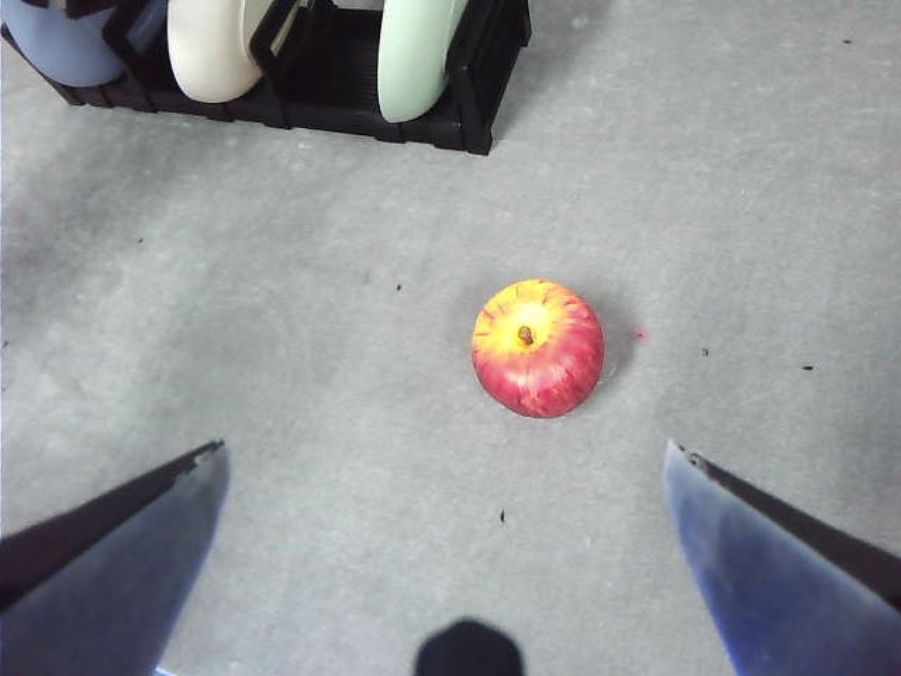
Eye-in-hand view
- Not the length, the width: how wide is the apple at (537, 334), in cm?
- 7.0 cm
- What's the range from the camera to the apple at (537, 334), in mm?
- 328 mm
